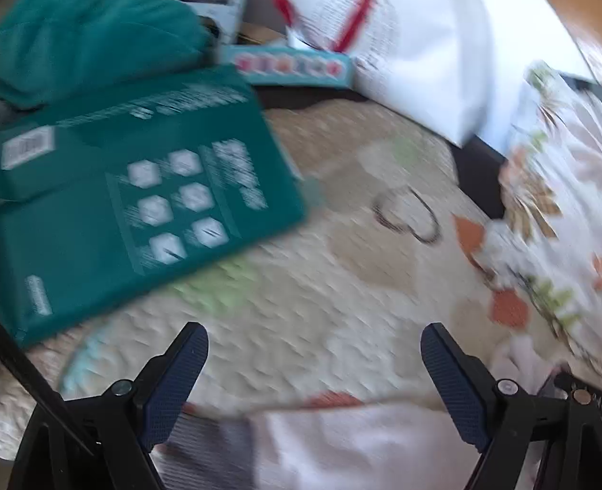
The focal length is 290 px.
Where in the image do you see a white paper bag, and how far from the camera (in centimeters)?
[405, 43], 36.7 centimeters

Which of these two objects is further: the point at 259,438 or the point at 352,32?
the point at 352,32

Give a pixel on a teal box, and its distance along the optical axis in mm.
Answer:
(128, 201), 209 mm

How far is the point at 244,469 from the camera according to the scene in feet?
0.51

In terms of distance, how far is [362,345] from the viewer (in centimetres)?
24.8

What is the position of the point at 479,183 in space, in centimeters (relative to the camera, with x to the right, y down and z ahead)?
(34.4, -11.9, 48.3)

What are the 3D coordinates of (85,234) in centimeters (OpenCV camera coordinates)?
(-17.1, -0.8, 18.7)

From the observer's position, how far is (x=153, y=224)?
0.22m

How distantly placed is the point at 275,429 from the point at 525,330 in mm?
356

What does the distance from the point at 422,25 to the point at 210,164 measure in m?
0.40

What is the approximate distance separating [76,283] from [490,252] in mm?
489

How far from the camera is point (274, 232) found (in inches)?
10.93

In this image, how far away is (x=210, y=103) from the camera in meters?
0.26

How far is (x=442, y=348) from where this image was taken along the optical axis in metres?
0.09

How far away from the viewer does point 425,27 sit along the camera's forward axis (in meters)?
0.34

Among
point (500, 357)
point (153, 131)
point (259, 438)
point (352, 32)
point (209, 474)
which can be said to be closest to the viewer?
point (209, 474)

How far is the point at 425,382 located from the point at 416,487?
10.2 centimetres

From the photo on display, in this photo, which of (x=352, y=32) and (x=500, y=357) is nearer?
(x=500, y=357)

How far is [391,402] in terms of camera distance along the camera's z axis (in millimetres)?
217
